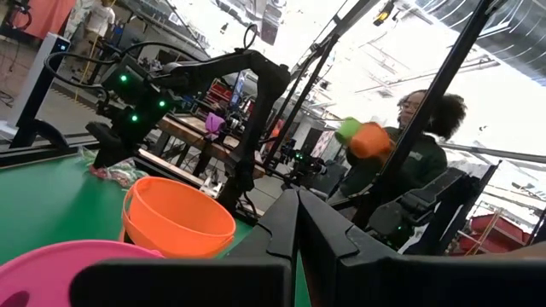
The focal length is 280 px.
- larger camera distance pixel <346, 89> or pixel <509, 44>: Pixel <346, 89>
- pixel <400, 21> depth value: 3.30m
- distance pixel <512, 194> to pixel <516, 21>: 2.54m
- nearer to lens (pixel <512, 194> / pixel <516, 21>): Pixel <516, 21>
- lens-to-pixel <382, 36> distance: 3.67m
